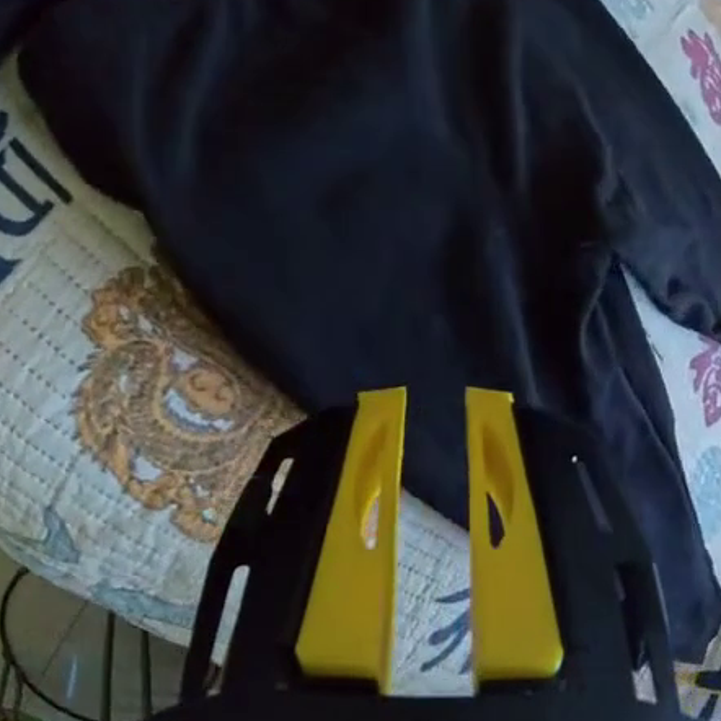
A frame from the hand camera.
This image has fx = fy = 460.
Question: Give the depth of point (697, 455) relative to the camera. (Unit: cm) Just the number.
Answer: 36.9

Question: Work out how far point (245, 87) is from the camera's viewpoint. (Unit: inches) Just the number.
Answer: 7.2

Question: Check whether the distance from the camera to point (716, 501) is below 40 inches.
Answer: yes

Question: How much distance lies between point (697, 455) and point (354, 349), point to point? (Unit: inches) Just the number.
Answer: 15.0

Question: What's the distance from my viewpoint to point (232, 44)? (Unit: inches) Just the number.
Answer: 7.1

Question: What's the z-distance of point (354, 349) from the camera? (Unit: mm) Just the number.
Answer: 216

